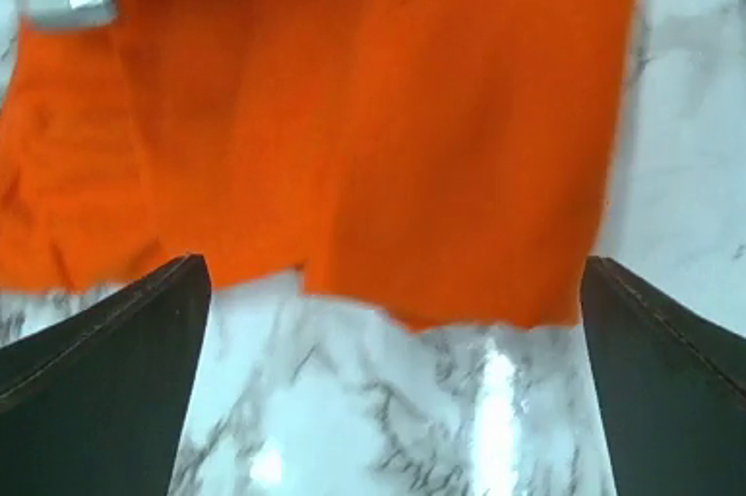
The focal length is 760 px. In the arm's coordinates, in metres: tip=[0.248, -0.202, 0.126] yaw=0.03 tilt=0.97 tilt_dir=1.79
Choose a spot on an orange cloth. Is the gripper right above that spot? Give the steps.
Orange cloth: pixel (448, 59)
Where the gripper would land: (473, 260)
Error right in the image ≈ -0.003 m
Error up in the image ≈ 0.057 m
Image right, in the arm's axes = (cos(yaw), sin(yaw)) = (cos(0.03), sin(0.03)) = (1.000, 0.030)
Image up, in the arm's axes = (-sin(yaw), cos(yaw)) = (-0.030, 1.000)
Move = error right × image right + error up × image up = -0.003 × (1.000, 0.030) + 0.057 × (-0.030, 1.000) = (-0.005, 0.057) m
Goal = tip + move = (0.248, -0.202) + (-0.005, 0.057) = (0.243, -0.145) m
Distance to move = √((-0.005)² + 0.057²) = 0.057 m
Lined up (within 0.02 m)? 0.057 ≥ 0.02, so no
